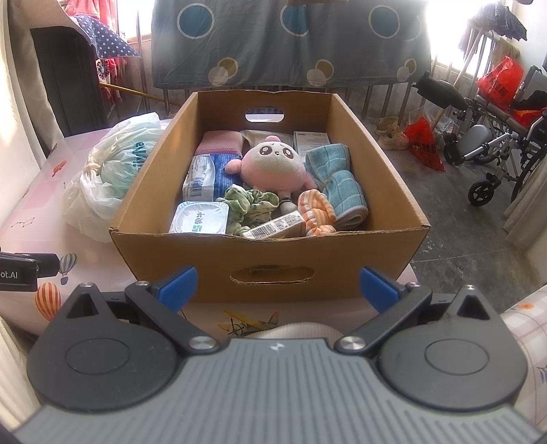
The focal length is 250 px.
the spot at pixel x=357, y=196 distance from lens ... 12.3 inches
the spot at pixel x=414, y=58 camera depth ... 48.2 inches
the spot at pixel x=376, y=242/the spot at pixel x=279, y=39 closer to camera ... the spot at pixel x=376, y=242
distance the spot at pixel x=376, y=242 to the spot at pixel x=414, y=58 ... 63.7 inches
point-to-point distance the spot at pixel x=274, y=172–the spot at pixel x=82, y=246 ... 12.3 inches
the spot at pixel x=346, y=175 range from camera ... 13.4 inches
